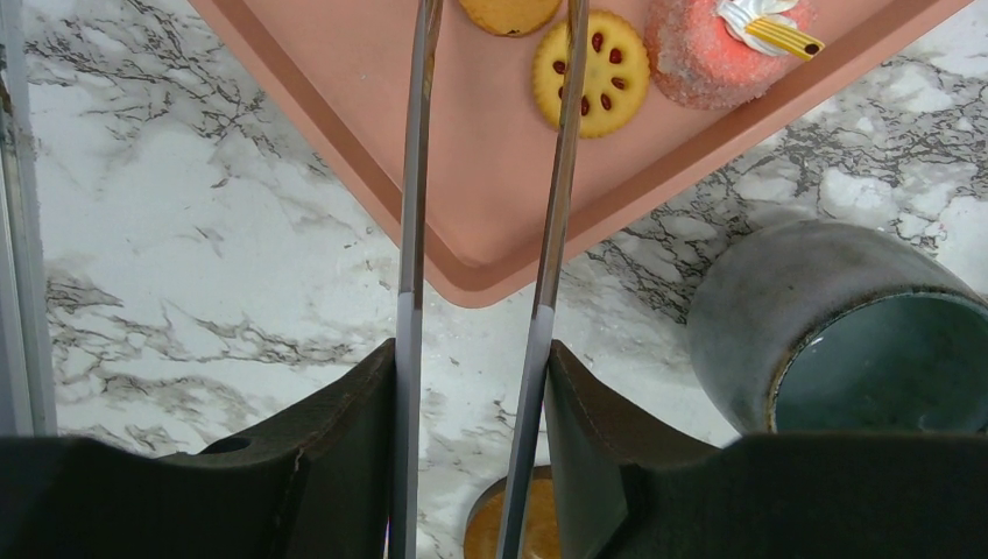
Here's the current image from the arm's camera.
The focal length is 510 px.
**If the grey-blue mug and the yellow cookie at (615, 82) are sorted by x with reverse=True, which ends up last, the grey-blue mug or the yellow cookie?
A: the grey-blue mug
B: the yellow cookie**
B

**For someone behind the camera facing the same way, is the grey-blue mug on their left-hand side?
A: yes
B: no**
B

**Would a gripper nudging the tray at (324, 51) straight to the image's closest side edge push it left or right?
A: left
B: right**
A

